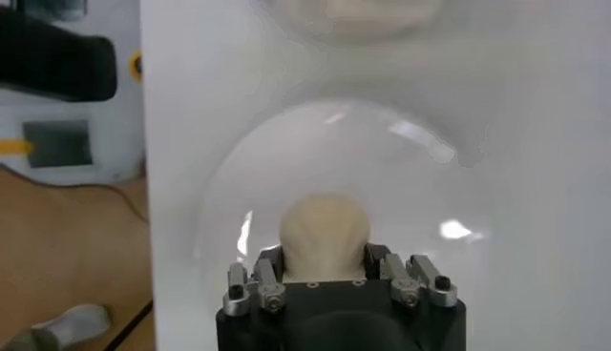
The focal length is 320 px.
1. Which is closer to the camera if you compare the spot at pixel (x=463, y=136) and the spot at pixel (x=96, y=103)?
The spot at pixel (x=463, y=136)
2. What depth does the camera see the spot at pixel (x=97, y=218) at?
100.6 cm
3. What's the camera's distance to the spot at pixel (x=246, y=158)?
33.4 cm
4. Quick one: depth of the spot at pixel (x=45, y=40)?
70.2 cm
5. Kindly provide the distance between the spot at pixel (x=463, y=136) and the spot at pixel (x=399, y=46).
13.2 cm
6. From the camera, how far is the spot at pixel (x=399, y=46)?
36.9 cm
